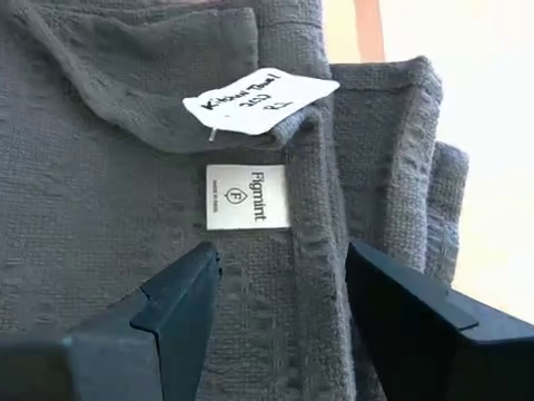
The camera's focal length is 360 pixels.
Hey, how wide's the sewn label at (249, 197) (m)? around 0.034 m
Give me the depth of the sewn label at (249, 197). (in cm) around 15.3 cm
